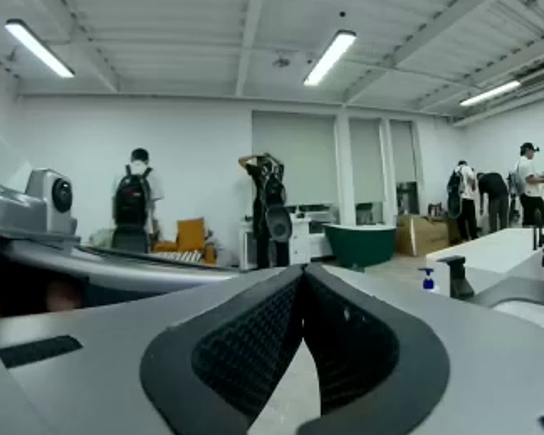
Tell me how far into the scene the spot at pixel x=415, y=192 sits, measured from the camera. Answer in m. 4.545 m
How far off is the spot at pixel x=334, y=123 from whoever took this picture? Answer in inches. 163.8 in
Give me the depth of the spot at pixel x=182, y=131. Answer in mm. 3610 mm
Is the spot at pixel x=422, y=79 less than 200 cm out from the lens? nope
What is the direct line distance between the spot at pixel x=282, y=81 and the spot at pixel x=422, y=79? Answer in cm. 227.6 cm
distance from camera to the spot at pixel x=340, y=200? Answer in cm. 423.4 cm
